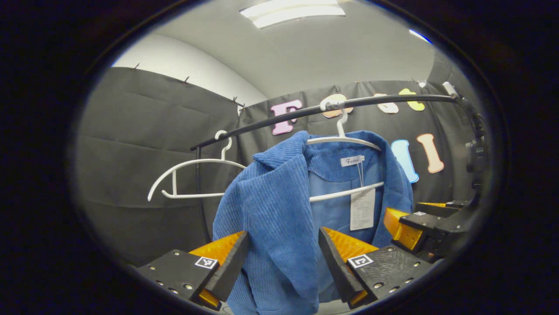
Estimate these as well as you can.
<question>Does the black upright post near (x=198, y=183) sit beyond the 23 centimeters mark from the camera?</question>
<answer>yes</answer>
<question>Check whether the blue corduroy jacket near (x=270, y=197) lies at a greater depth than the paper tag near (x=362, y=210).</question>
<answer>no</answer>
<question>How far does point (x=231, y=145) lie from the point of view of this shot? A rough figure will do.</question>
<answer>approximately 110 centimeters</answer>
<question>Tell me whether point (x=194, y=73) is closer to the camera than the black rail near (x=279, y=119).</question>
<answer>no</answer>
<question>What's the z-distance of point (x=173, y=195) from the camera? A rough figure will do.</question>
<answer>approximately 21 centimeters</answer>
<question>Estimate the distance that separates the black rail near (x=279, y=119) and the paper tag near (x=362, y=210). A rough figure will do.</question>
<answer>approximately 27 centimeters</answer>
